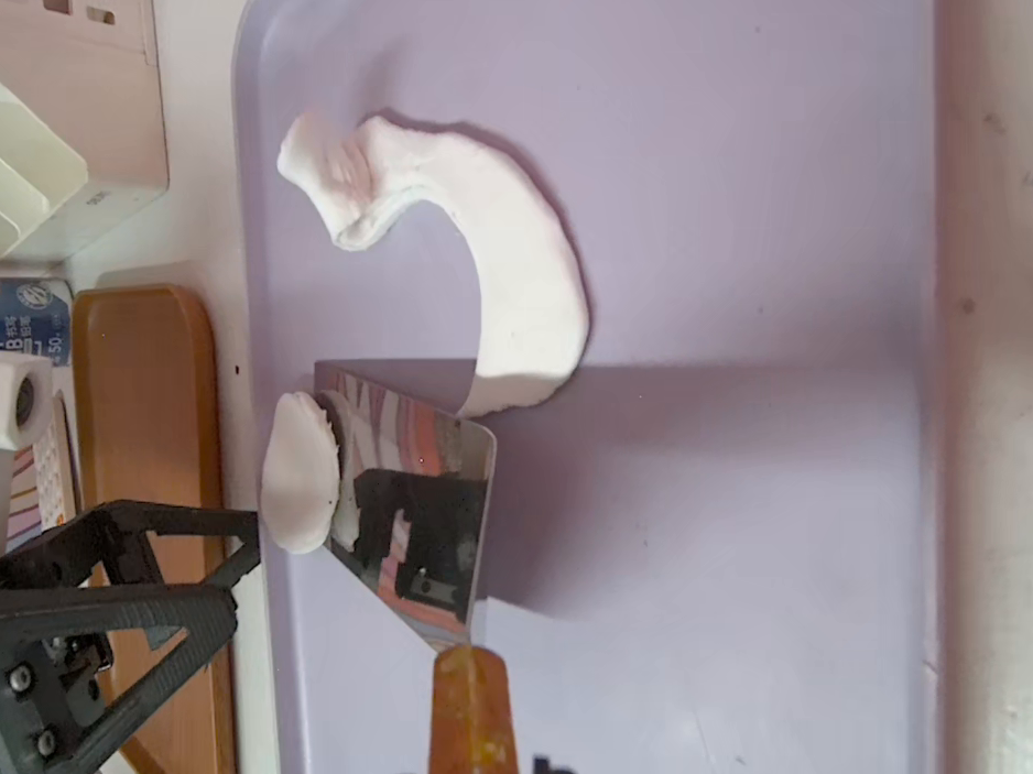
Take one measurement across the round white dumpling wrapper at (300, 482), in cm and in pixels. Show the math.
Physical size ≈ 6.3 cm
Endpoints: (295, 553), (307, 392)
Size in pixels = √((307 − 295)² + (553 − 392)²) = 161 px
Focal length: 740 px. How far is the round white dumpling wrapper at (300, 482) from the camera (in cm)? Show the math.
Depth = focal length × physical size ÷ size in pixels = 740 × 6.3 ÷ 161 = 29.0 cm
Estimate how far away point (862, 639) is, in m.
0.157
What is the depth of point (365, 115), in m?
0.278
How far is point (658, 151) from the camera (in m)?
0.186
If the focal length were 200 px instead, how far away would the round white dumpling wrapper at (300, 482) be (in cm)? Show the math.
Depth = focal length × physical size ÷ size in pixels = 200 × 6.3 ÷ 161 = 7.8 cm
